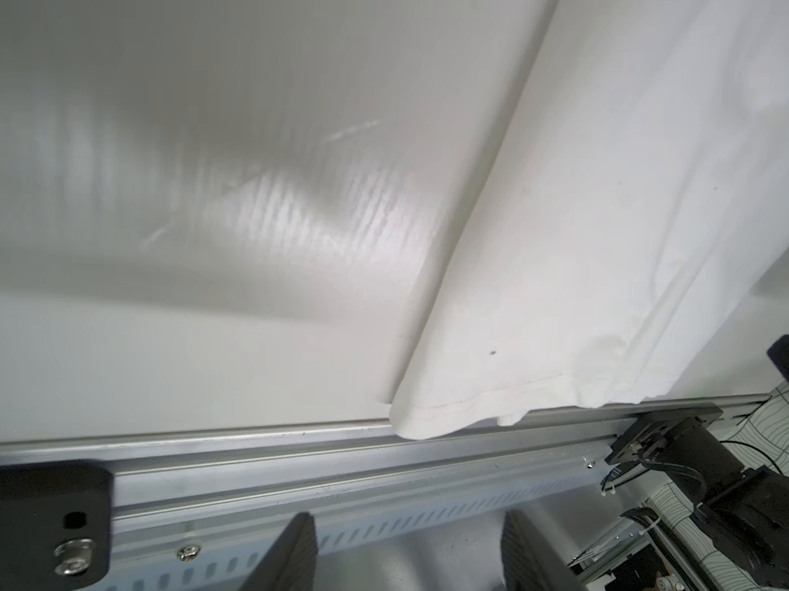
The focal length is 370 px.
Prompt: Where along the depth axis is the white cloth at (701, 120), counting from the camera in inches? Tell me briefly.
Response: It's roughly 5.4 inches from the lens.

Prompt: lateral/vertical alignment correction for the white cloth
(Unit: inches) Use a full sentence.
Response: 4.3 inches to the right and 3.5 inches up should do it.

